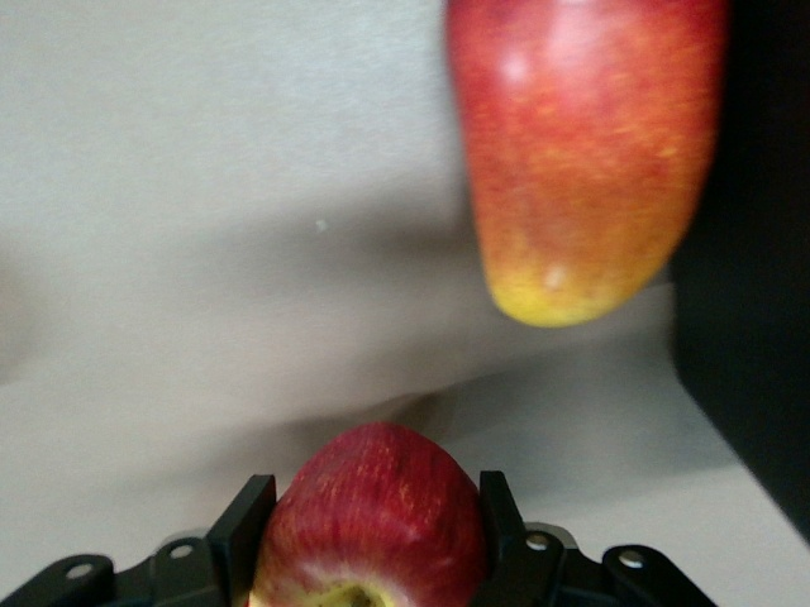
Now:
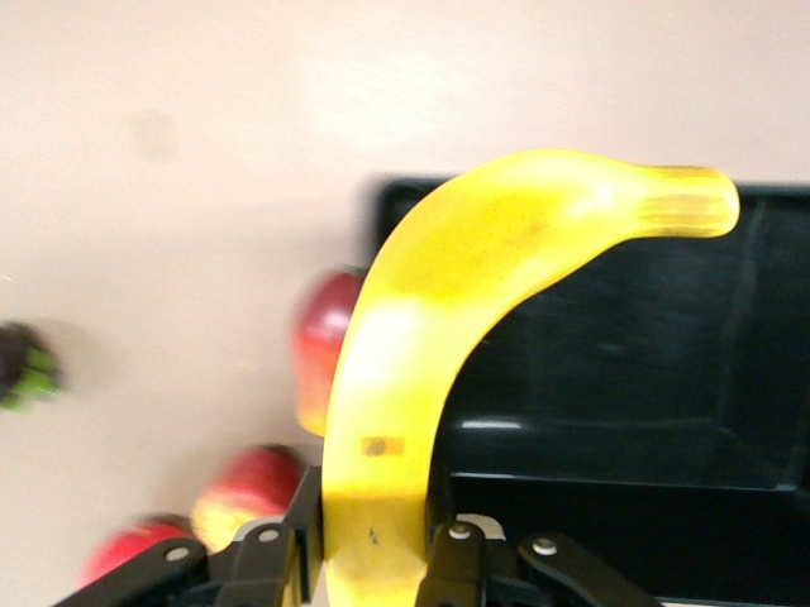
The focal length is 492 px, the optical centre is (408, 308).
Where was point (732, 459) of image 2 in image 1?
out of view
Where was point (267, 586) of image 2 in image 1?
on the gripper
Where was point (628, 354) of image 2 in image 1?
out of view
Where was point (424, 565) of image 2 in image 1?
moved
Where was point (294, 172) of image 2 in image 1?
out of view
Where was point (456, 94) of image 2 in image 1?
out of view
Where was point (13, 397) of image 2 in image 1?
out of view
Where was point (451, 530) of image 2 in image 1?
on the gripper
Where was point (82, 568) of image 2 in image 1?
out of view
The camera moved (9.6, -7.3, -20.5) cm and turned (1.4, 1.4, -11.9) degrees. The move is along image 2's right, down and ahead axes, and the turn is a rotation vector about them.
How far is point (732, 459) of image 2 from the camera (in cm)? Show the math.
Match in image 1: out of view, so can't triangulate
Depth ≈ 36.4 cm
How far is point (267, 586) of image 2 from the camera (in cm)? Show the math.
Match in image 1: it moves with the camera, so can't triangulate
Depth ≈ 9.2 cm
